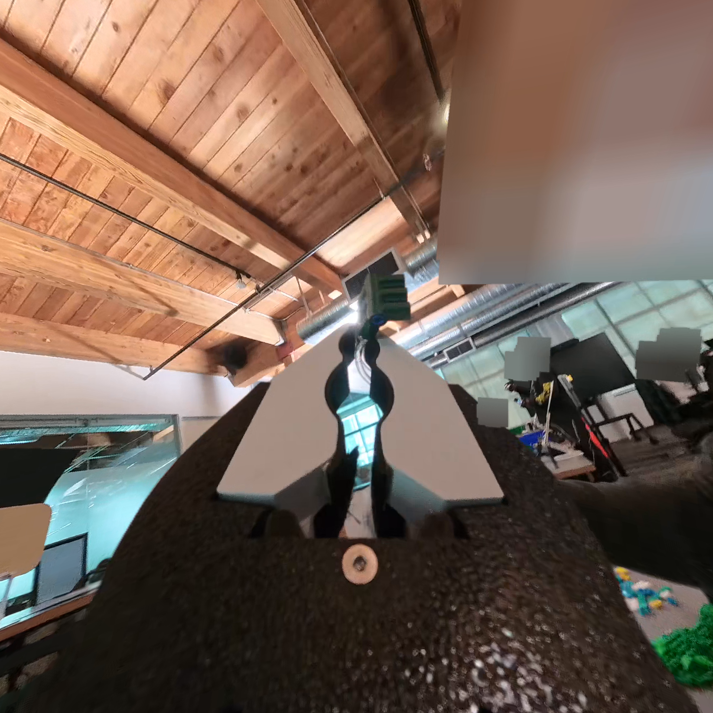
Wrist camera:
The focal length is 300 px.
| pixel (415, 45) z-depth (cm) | 205 |
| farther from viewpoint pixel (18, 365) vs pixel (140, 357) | pixel (140, 357) |
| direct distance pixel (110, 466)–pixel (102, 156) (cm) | 306 |
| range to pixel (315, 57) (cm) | 164 |
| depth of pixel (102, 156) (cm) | 175 |
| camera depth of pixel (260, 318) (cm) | 430 |
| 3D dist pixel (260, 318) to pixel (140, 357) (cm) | 158 |
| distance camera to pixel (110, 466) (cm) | 327 |
